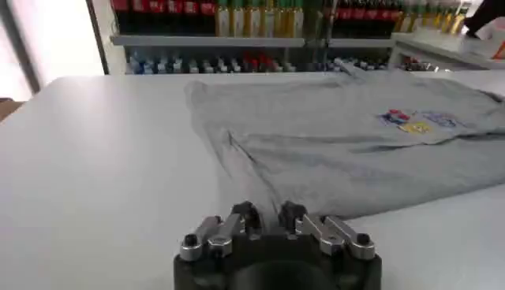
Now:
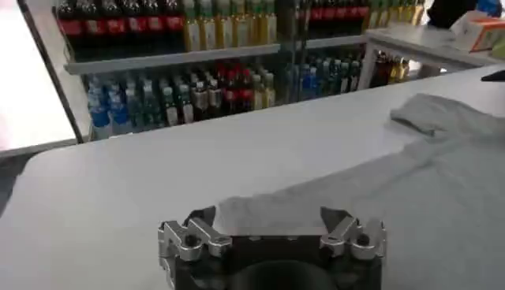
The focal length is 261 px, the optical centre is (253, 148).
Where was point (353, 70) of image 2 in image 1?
hidden
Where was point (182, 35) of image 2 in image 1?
[213, 21]
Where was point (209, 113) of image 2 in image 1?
hidden
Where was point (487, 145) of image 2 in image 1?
[441, 118]
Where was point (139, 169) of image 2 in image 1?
[131, 93]
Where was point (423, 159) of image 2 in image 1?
[370, 117]
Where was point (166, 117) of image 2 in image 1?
hidden
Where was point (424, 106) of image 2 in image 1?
[403, 88]
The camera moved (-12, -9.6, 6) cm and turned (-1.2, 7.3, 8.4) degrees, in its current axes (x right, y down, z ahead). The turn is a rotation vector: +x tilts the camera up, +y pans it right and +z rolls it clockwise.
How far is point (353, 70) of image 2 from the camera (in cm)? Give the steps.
Match in image 1: hidden, so can't triangulate
Estimated depth ~ 150.8 cm
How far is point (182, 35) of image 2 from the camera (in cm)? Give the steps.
Match in image 1: (213, 21)
Lens distortion: small
With the camera's turn undone = (213, 21) rotated by (1.2, -7.3, -8.4) degrees = (158, 20)
Parallax in x = 158 - 182 = -24 px
Pixels from centre = 158 - 253 = -95 px
Depth = (focal length * move right - pixels from centre * move ahead) / parallax = (261 * (-12) - (-95) * 6) / (-24) = (-3132 - (-570)) / (-24) = -2562 / (-24) = 106.8 cm
